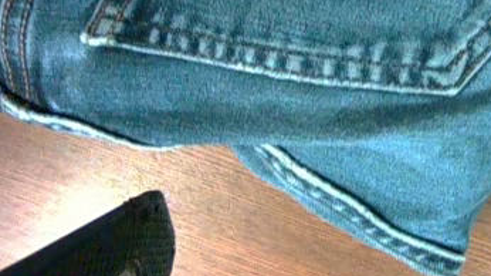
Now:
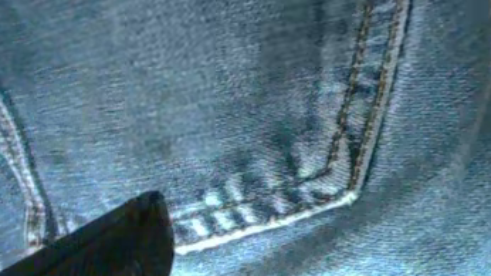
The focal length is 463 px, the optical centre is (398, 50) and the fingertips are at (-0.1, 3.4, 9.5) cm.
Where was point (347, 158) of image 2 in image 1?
[462, 68]
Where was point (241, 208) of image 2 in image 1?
[373, 67]
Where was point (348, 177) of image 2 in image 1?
[457, 79]
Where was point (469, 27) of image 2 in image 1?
out of view
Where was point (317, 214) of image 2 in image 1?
[423, 93]
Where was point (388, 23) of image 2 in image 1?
out of view
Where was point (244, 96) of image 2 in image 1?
out of view
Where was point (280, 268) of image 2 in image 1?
[377, 120]
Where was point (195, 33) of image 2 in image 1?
out of view
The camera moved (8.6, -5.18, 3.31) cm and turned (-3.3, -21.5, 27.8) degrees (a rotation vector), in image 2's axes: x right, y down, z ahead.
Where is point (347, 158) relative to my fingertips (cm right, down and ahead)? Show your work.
Match in image 1: (462, 68)
Lens distortion: small
With the camera's turn undone = (462, 68) rotated by (3.3, 21.5, -27.8) degrees = (646, -39)
Parallax in x = 646 − 347 = 299 px
Pixels from centre = 646 − 398 = 248 px
Depth = (focal length × move right − pixels from centre × move ahead) ÷ parallax = (463 × 8.6 − 248 × 3.31) ÷ 299 = (3981.8 − 820.88) ÷ 299 = 3160.92 ÷ 299 = 10.6 cm
Right of the camera = (x − centre x) × depth ÷ focal length = (347 − 398) × 10.6 ÷ 463 = -1.2 cm
Down from the camera = (y − centre y) × depth ÷ focal length = (158 − 50) × 10.6 ÷ 463 = 2.5 cm
From the fingertips = (right, down, depth) − fingertips = (-1.2, 2.5, 10.6) − (-0.1, 3.4, 9.5) = (-1.1, -0.9, 1.1) cm
If I closed now, would that point be between the fingertips? maybe
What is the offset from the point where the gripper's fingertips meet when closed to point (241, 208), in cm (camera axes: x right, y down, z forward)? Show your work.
Match in image 1: (373, 67)
Lens distortion: small
With the camera's turn undone = (373, 67) rotated by (3.3, 21.5, -27.8) degrees = (550, 8)
Parallax in x = 550 − 241 = 309 px
Pixels from centre = 550 − 398 = 152 px
Depth = (focal length × move right − pixels from centre × move ahead) ÷ parallax = (463 × 8.6 − 152 × 3.31) ÷ 309 = (3981.8 − 503.12) ÷ 309 = 3478.68 ÷ 309 = 11.3 cm
Right of the camera = (x − centre x) × depth ÷ focal length = (241 − 398) × 11.3 ÷ 463 = -3.8 cm
Down from the camera = (y − centre y) × depth ÷ focal length = (208 − 50) × 11.3 ÷ 463 = 3.9 cm
From the fingertips = (right, down, depth) − fingertips = (-3.8, 3.9, 11.3) − (-0.1, 3.4, 9.5) = (-3.7, 0.5, 1.8) cm
If I closed now, would that point be between the fingertips? maybe
